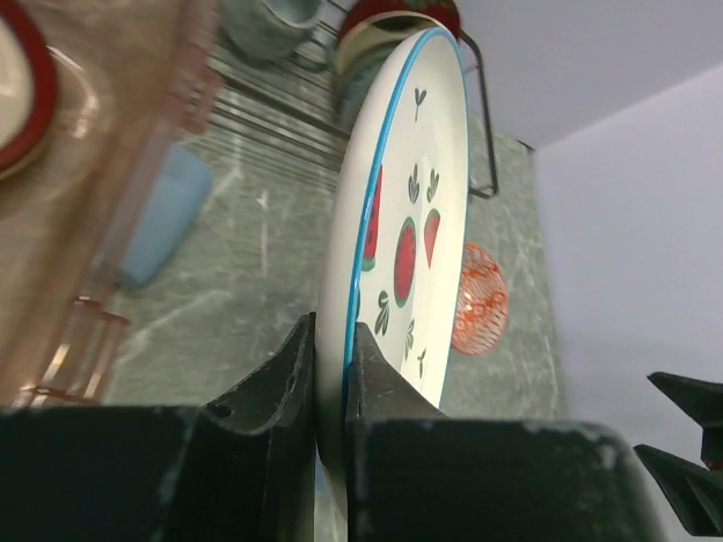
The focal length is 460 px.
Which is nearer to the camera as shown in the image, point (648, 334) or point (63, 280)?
point (63, 280)

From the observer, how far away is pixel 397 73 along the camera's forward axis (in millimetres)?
132

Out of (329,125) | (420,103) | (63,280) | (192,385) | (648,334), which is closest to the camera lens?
(420,103)

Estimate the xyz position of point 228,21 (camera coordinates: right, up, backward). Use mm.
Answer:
(-133, 250, -451)

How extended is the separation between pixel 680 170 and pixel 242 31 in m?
0.722

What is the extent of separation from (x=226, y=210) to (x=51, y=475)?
443 millimetres

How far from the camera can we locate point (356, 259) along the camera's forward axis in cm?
10.9

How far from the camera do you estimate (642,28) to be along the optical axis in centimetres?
65.7

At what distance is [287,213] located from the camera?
0.501 m

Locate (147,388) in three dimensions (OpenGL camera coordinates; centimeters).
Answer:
(-17.4, -9.6, -36.5)

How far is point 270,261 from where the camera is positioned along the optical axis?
47.2 cm

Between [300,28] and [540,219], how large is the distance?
63.8 cm

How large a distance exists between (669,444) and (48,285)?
862mm

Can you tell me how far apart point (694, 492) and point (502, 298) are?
243 mm

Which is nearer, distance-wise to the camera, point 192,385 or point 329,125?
point 192,385

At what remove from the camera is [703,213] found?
722 mm

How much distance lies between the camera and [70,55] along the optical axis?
1.278ft

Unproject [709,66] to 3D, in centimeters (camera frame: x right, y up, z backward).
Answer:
(56.5, 33.2, -73.8)

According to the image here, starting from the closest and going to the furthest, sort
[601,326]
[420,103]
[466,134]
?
[420,103] → [466,134] → [601,326]

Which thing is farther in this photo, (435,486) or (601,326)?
(601,326)

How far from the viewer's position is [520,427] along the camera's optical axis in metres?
0.033

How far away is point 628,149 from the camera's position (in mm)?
823
